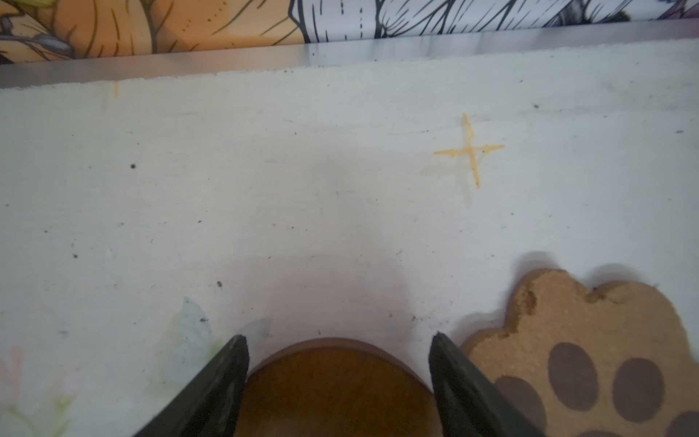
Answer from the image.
The camera's distance to the point at <137, 248> comes out to 11.3 cm.
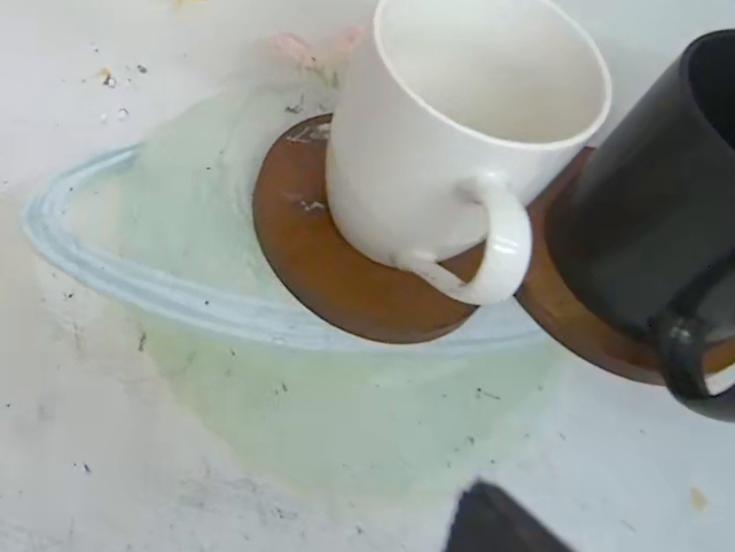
The camera's distance to the point at <663, 513> comes out to 37.4 cm.
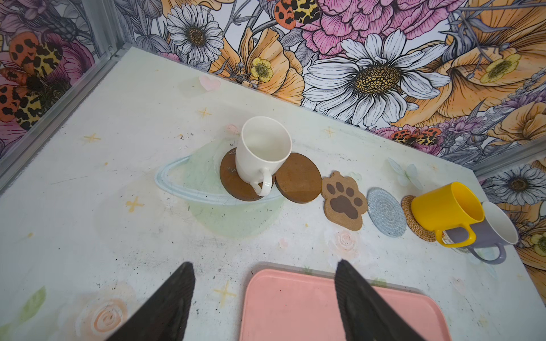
The camera's distance to the point at <132, 11> comes out to 42.4 cm.
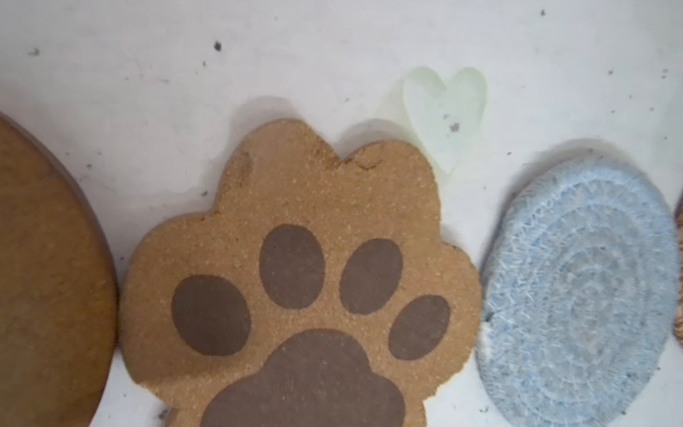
The camera's distance to the point at <280, 57> comes out to 11.0 cm.
